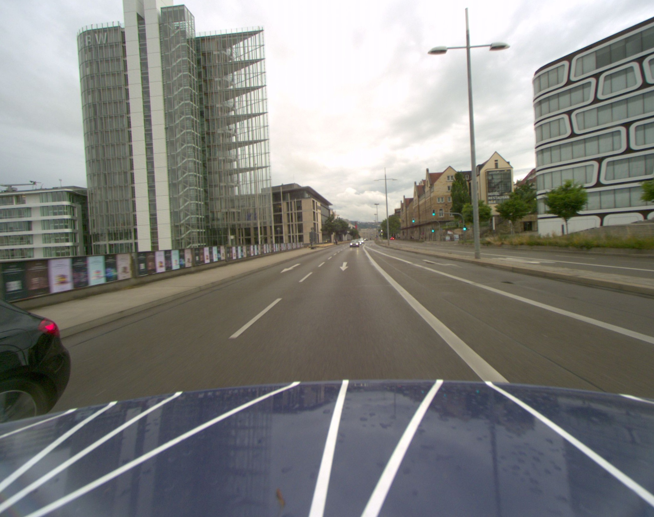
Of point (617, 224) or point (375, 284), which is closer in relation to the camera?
point (375, 284)

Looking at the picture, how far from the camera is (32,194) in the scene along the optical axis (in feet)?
267

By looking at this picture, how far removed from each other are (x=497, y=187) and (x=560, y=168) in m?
31.8

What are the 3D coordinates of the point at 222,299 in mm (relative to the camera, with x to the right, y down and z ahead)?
(-3052, 1206, 8651)

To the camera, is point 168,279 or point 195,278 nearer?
point 168,279

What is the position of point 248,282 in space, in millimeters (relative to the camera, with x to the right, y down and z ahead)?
(-3223, 963, 11994)

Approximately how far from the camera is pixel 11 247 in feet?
271

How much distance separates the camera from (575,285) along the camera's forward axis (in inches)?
321

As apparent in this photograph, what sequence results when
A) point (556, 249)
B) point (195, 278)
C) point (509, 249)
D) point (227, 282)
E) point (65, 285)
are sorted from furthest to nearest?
point (509, 249)
point (556, 249)
point (195, 278)
point (227, 282)
point (65, 285)

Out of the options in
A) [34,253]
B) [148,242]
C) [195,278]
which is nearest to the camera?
[195,278]

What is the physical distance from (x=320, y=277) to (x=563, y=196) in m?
24.8

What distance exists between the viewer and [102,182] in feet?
250

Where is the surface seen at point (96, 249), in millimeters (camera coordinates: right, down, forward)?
(-63388, -2911, 82075)

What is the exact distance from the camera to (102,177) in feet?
250

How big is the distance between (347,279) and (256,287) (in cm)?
365

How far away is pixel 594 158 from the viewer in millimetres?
32473

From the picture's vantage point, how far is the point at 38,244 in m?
81.2

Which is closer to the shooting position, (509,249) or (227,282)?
(227,282)

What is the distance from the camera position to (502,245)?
31824 mm

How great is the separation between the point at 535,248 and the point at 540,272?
20491 mm

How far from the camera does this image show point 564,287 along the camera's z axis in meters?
8.45

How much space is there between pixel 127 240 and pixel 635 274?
93.2 metres

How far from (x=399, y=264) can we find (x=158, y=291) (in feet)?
41.5
